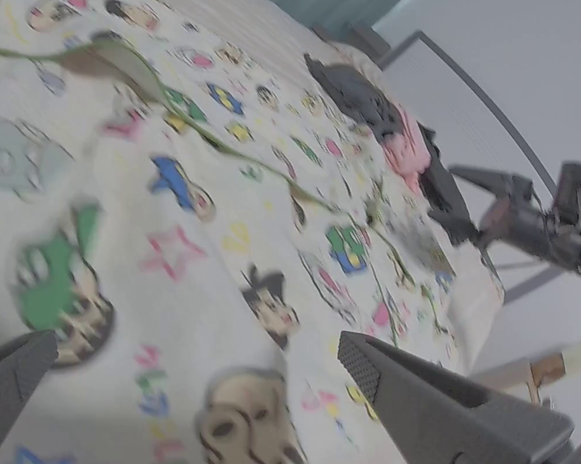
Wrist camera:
What's the z-distance of the point at 215,181 from the camera? Use millimeters. A rough figure will do. Return JSON.
Answer:
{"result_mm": 182}
What's the depth of the point at 305,174 in this frame? Use millimeters. A rough figure will do. Return JSON.
Answer:
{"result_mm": 302}
Would you say the point at 192,172 or the point at 256,429 is farther from the camera? Return JSON.
Answer:
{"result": "point at 192,172"}
